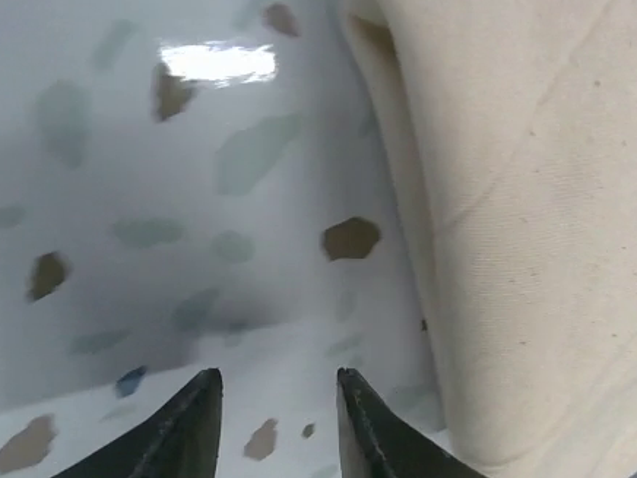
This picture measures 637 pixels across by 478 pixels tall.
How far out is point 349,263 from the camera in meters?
0.16

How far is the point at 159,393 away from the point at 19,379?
3.7 cm

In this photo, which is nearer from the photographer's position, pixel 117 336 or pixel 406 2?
pixel 406 2

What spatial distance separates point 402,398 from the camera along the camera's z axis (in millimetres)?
214

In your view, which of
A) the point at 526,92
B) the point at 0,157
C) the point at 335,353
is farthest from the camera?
the point at 335,353

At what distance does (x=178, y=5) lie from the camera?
108mm

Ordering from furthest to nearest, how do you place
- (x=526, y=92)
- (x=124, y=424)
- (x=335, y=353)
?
1. (x=335, y=353)
2. (x=124, y=424)
3. (x=526, y=92)

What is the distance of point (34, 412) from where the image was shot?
14.1 centimetres

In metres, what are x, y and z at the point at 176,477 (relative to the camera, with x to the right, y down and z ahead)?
(-0.023, 0.038, 0.089)

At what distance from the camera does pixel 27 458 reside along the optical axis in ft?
0.48

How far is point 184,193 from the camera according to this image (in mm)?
128

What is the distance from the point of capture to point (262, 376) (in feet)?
0.56

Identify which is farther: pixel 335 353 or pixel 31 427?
pixel 335 353

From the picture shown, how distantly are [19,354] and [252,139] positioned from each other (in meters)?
0.07

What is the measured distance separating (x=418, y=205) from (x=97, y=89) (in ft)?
0.26

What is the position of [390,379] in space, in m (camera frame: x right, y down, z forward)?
(0.026, 0.051, 0.203)

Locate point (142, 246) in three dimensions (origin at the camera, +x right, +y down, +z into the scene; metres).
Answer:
(-0.040, 0.002, 0.130)

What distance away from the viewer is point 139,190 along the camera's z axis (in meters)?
0.12

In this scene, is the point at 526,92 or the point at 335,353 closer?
the point at 526,92

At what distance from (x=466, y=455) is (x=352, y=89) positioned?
0.12 m

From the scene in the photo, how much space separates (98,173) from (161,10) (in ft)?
0.11

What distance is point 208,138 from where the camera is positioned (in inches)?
4.86

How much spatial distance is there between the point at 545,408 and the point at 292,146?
4.53 inches
